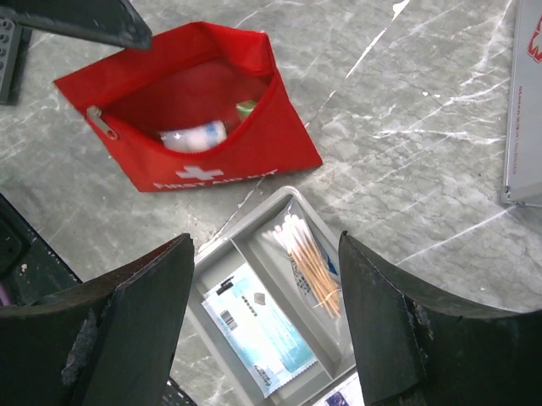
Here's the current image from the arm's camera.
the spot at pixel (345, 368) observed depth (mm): 269
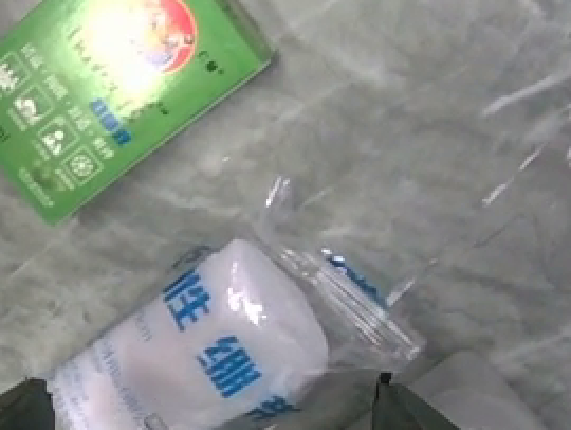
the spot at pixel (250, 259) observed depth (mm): 171
